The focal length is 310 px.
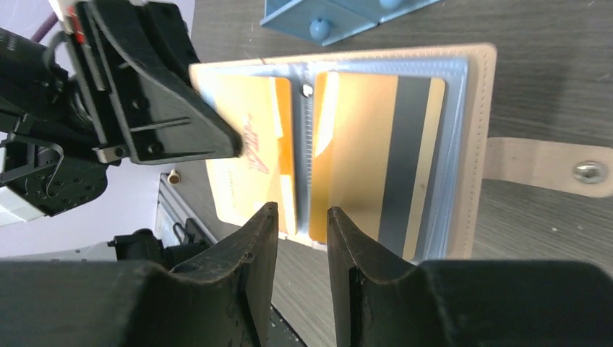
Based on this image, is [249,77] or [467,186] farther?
[249,77]

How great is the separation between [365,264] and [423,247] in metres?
0.069

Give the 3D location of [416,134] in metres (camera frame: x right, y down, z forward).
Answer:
(0.042, -0.016, 0.122)

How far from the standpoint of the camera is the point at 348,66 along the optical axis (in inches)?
5.08

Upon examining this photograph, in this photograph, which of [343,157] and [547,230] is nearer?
[343,157]

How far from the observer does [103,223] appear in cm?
70.8

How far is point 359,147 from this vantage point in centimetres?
13.5

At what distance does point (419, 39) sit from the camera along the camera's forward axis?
0.245m

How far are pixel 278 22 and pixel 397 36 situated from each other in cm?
10.3

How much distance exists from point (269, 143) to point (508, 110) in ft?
0.508

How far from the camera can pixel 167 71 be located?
184 mm

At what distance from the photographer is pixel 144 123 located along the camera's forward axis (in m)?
0.199

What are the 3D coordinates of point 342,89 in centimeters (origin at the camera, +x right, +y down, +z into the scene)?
(1.4, -3.6, 13.1)

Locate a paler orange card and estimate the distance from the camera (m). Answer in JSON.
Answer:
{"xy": [246, 144], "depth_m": 0.171}

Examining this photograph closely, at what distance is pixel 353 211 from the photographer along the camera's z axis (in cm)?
14.3

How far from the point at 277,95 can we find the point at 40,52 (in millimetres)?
201

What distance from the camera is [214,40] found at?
53.0 cm

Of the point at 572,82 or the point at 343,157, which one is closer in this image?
the point at 343,157
